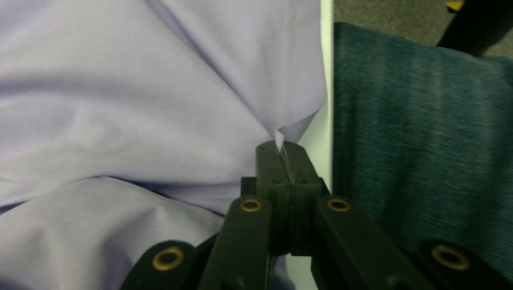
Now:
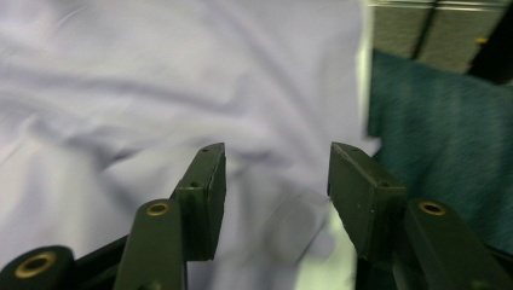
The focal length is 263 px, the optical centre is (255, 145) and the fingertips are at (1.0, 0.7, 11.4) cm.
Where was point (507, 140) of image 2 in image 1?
[499, 126]
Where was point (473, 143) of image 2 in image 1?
[460, 131]
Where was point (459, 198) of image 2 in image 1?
[448, 200]
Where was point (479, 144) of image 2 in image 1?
[467, 132]
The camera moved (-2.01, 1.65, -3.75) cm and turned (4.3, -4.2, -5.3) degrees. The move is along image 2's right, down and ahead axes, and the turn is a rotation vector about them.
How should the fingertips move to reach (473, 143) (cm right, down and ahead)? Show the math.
Match in image 1: (460, 131)
Lens distortion: small
Without the rotation = (460, 131) rotated by (-4.3, 4.2, 5.3) degrees = (493, 172)
Disparity in y = 172 − 143 = 29 px
Pixels from centre = 172 − 145 = 27 px
Depth = (focal length × move down − pixels from centre × move ahead) / disparity = (263 × 1.65 − 27 × (-3.75)) / 29 = (433.95 − (-101.25)) / 29 = 535.2 / 29 = 18.5 cm
Right of the camera ≈ 15.5 cm
Down from the camera ≈ -0.2 cm
From the fingertips = (right, down, depth) − fingertips = (15.5, -0.2, 18.5) − (1.0, 0.7, 11.4) = (14.5, -0.9, 7.1) cm
Is that point where the fingertips would close? no
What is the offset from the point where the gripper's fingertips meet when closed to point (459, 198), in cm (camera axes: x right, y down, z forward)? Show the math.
Match in image 1: (448, 200)
Lens distortion: small
Without the rotation = (448, 200) rotated by (-4.3, 4.2, 5.3) degrees = (477, 245)
Disparity in y = 245 − 198 = 47 px
Pixels from centre = 245 − 145 = 100 px
Depth = (focal length × move down − pixels from centre × move ahead) / disparity = (263 × 1.65 − 100 × (-3.75)) / 47 = (433.95 − (-375)) / 47 = 808.95 / 47 = 17.2 cm
Right of the camera ≈ 13.5 cm
Down from the camera ≈ 3.5 cm
From the fingertips = (right, down, depth) − fingertips = (13.5, 3.5, 17.2) − (1.0, 0.7, 11.4) = (12.5, 2.8, 5.8) cm
Is that point where the fingertips would close? no
